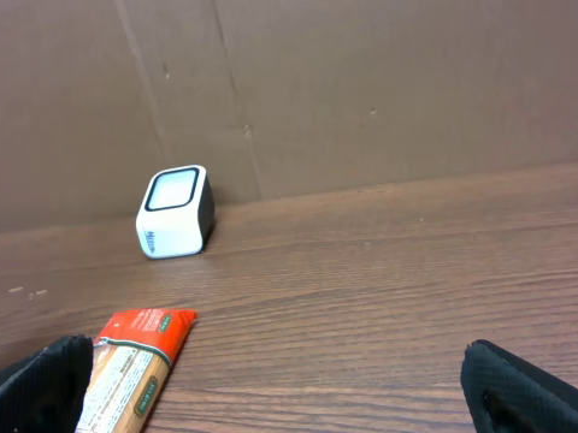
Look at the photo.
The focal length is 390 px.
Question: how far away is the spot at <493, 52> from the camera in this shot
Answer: ~52.6 centimetres.

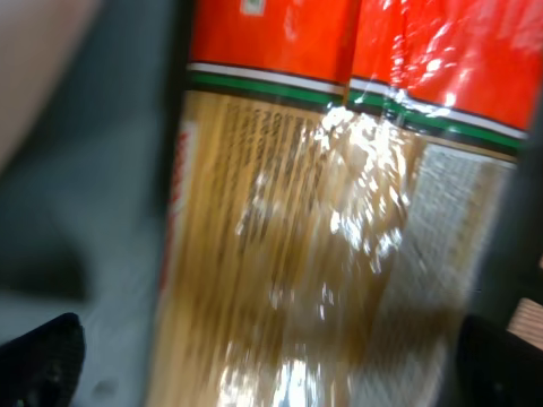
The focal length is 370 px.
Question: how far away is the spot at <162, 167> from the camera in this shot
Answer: ~9.4 centimetres.

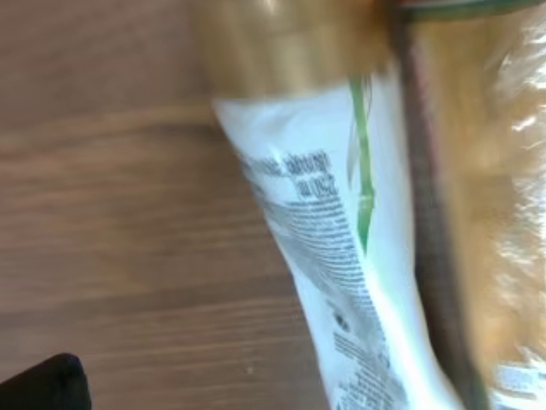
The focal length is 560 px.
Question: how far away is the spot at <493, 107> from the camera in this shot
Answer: ~14.0 centimetres.

